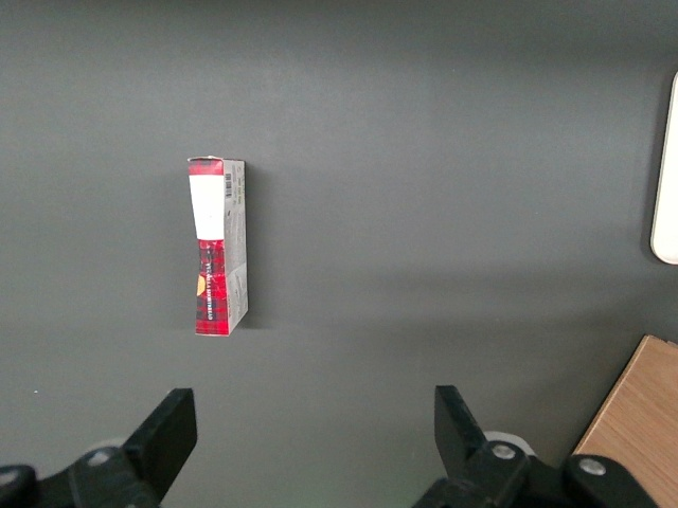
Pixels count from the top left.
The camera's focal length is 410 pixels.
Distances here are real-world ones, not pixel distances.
The spot at (x=515, y=77) and the spot at (x=107, y=413) are 72.9 centimetres apart.
From the spot at (x=387, y=169) to the spot at (x=317, y=160) it is 9.1 centimetres.
The camera is separated from the spot at (x=387, y=169) by 53.1 centimetres.
The spot at (x=467, y=458) and the spot at (x=34, y=489) are 10.0 centimetres apart.
